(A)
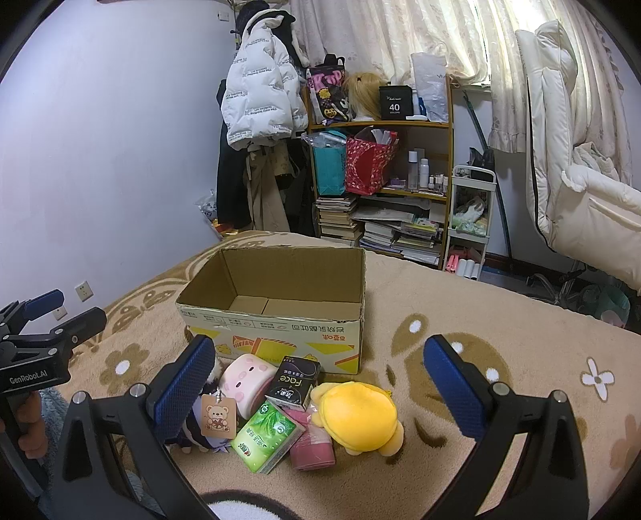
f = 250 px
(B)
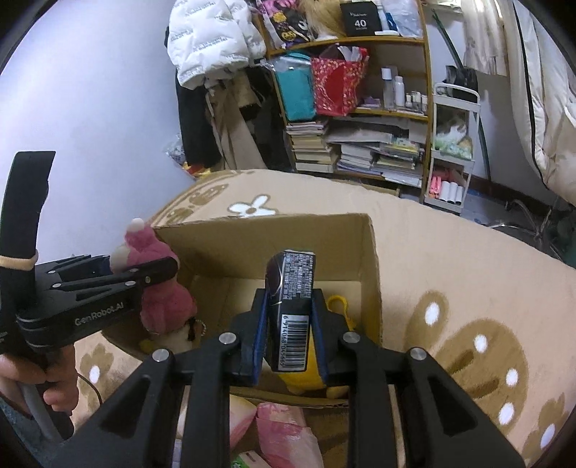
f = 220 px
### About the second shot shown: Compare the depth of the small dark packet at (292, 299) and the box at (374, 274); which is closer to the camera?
small dark packet

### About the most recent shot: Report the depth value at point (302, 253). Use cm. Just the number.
11.4

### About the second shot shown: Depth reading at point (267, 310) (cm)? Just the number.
10.6

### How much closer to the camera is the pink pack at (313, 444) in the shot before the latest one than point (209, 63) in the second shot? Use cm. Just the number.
36.3

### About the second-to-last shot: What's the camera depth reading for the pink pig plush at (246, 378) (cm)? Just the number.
25.7

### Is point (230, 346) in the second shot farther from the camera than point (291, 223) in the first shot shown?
No.

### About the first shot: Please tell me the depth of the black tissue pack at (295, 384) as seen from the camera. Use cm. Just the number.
26.0

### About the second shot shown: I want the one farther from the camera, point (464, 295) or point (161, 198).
point (161, 198)

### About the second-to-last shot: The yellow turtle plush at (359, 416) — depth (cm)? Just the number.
21.5

